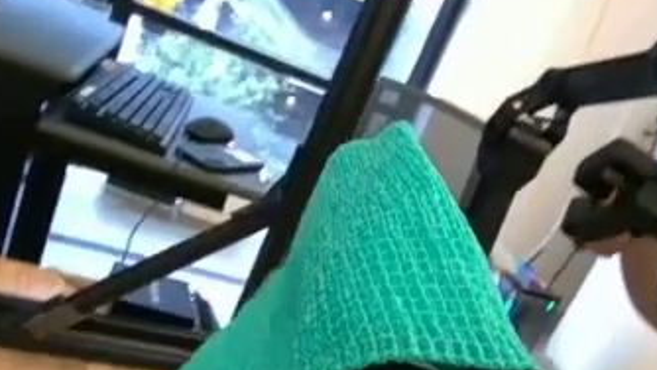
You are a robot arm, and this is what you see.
Of the two, the point at <634, 12> and the point at <229, 168>, the one nearest the camera is the point at <229, 168>.
Relative to the camera, the point at <4, 225> is deeper than the point at <386, 317> by 0.94m.
The point at <154, 164> sits 1.04m from the camera.
